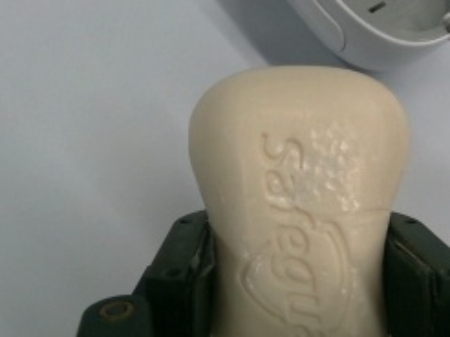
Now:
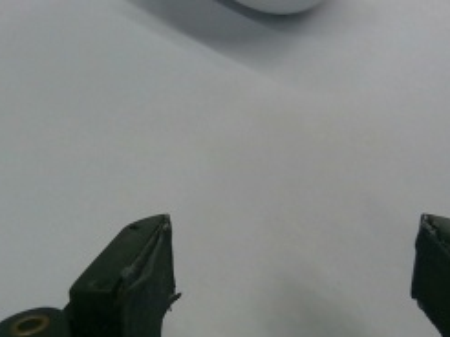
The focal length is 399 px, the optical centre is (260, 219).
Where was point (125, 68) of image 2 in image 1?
[208, 75]
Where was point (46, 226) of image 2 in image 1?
[127, 238]
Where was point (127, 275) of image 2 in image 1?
on the gripper
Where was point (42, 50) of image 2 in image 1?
[127, 28]
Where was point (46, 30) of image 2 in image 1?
[131, 0]
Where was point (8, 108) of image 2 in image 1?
[93, 100]
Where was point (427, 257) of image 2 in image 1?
on the gripper
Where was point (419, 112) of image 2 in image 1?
out of view
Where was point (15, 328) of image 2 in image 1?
on the gripper
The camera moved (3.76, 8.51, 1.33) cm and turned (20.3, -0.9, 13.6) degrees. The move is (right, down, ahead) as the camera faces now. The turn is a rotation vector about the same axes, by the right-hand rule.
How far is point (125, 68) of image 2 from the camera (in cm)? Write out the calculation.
Match in image 1: (208, 75)
Lens distortion: small
Without the rotation = (208, 75) rotated by (-20.3, 0.9, -13.6) degrees = (203, 235)
Disparity in y = 235 - 68 = 167 px
Pixels from centre = 235 - 219 = 16 px
Depth = (focal length * move down - pixels from centre * move ahead) / disparity = (399 * 8.51 - 16 * 1.33) / 167 = (3395.49 - 21.28) / 167 = 3374.21 / 167 = 20.2 cm
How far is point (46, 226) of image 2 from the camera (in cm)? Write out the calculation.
Match in image 1: (127, 238)
Lens distortion: small
Without the rotation = (127, 238) rotated by (-20.3, 0.9, -13.6) degrees = (148, 421)
Disparity in y = 421 - 226 = 195 px
Pixels from centre = 421 - 219 = 202 px
Depth = (focal length * move down - pixels from centre * move ahead) / disparity = (399 * 8.51 - 202 * 1.33) / 195 = (3395.49 - 268.66) / 195 = 3126.83 / 195 = 16.0 cm
